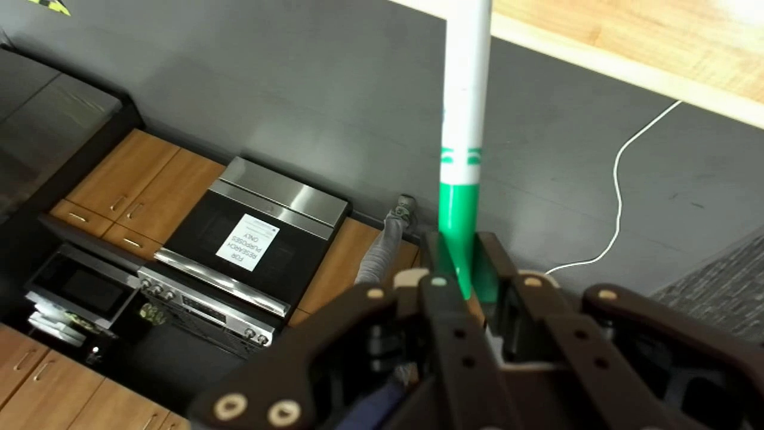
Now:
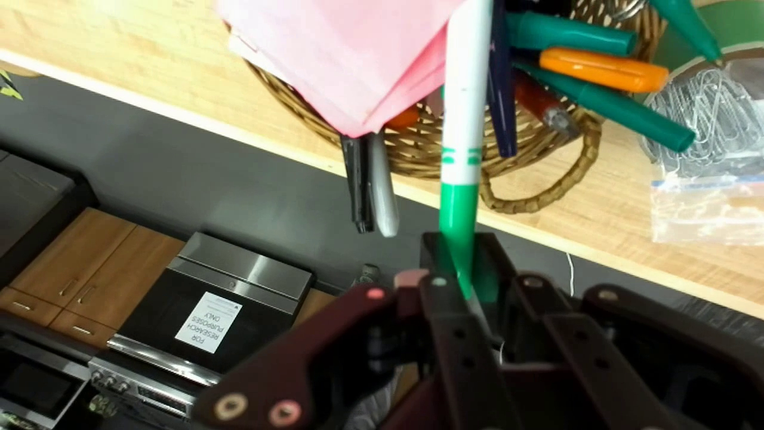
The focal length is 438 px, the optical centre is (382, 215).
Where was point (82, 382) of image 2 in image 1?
[133, 290]
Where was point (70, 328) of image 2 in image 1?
[120, 240]
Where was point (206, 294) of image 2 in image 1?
[245, 216]
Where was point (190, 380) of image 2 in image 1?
[230, 294]
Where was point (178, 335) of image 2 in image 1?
[218, 253]
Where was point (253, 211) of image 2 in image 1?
[292, 135]
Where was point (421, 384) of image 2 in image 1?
on the gripper
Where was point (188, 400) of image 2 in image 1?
[228, 311]
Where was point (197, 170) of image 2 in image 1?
[237, 91]
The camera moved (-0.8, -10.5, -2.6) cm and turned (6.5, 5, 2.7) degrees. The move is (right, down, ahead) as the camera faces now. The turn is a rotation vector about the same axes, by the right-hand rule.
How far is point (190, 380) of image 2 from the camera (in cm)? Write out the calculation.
In image 1: (230, 294)
Lens distortion: small
With the camera's turn undone = (230, 294) rotated by (-6.5, -5, -2.7) degrees = (186, 359)
Disparity in y = 359 − 380 = -21 px
Pixels from centre = 359 − 215 = 144 px
Depth = (focal length × move down − pixels from centre × move ahead) / disparity = (438 × (-10.5) − 144 × (-2.6)) / (-21) = (-4599 − (-374.4)) / (-21) = -4224.6 / (-21) = 201.2 cm
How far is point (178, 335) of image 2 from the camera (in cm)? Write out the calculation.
In image 1: (218, 253)
Lens distortion: small
With the camera's turn undone = (218, 253) rotated by (-6.5, -5, -2.7) degrees = (173, 315)
Disparity in y = 315 − 335 = -20 px
Pixels from centre = 315 − 215 = 100 px
Depth = (focal length × move down − pixels from centre × move ahead) / disparity = (438 × (-10.5) − 100 × (-2.6)) / (-20) = (-4599 − (-260)) / (-20) = -4339 / (-20) = 216.9 cm
